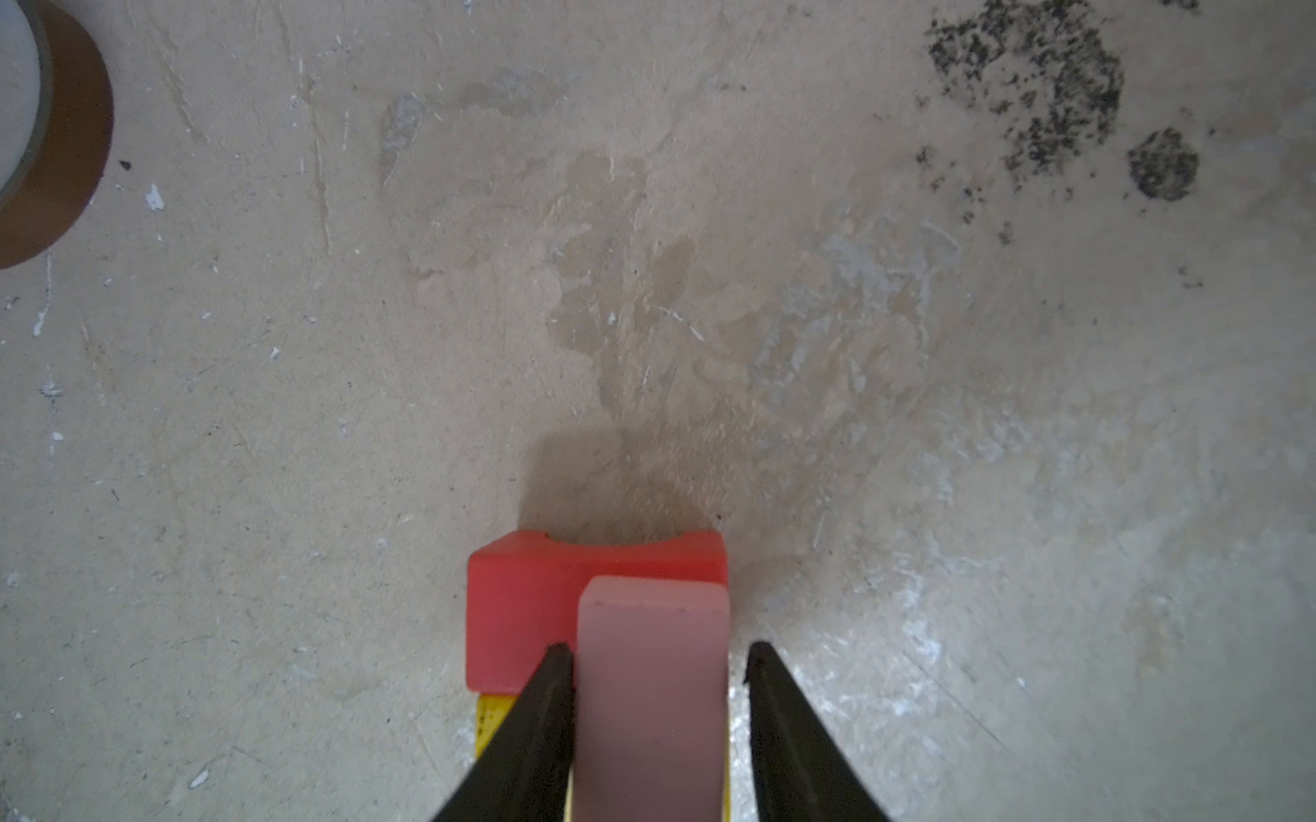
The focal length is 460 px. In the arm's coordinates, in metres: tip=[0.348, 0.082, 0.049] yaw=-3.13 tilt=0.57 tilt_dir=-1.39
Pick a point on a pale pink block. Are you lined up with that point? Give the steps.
Pale pink block: pixel (655, 626)
Going straight down, the gripper lands at: (651, 673)
Gap right in the picture ≈ 0.001 m
Gap up in the picture ≈ 0.012 m
Picture right, in the arm's axes = (cos(yaw), sin(yaw)) = (cos(-3.13), sin(-3.13)) = (-1.000, -0.012)
Picture up, in the arm's axes = (-sin(yaw), cos(yaw)) = (0.012, -1.000)
Move = gap right * picture right + gap up * picture up = 0.001 * (-1.000, -0.012) + 0.012 * (0.012, -1.000) = (-0.001, -0.012) m
New position = tip + move = (0.348, 0.082) + (-0.001, -0.012) = (0.347, 0.070) m
Distance to move = sqrt((-0.001)^2 + (-0.012)^2) = 0.012 m
Lined up (within 0.02 m)? 0.012 < 0.02, so yes
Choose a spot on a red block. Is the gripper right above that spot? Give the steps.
Red block: pixel (528, 575)
Going straight down, the gripper lands at: (651, 673)
Gap right in the picture ≈ -0.030 m
Gap up in the picture ≈ 0.016 m
Picture right, in the arm's axes = (cos(yaw), sin(yaw)) = (cos(-3.13), sin(-3.13)) = (-1.000, -0.012)
Picture up, in the arm's axes = (-sin(yaw), cos(yaw)) = (0.012, -1.000)
Move = gap right * picture right + gap up * picture up = -0.030 * (-1.000, -0.012) + 0.016 * (0.012, -1.000) = (0.030, -0.016) m
New position = tip + move = (0.348, 0.082) + (0.030, -0.016) = (0.378, 0.066) m
Distance to move = sqrt(0.030^2 + (-0.016)^2) = 0.034 m
Lined up (within 0.02 m)? 0.034 >= 0.02, so no
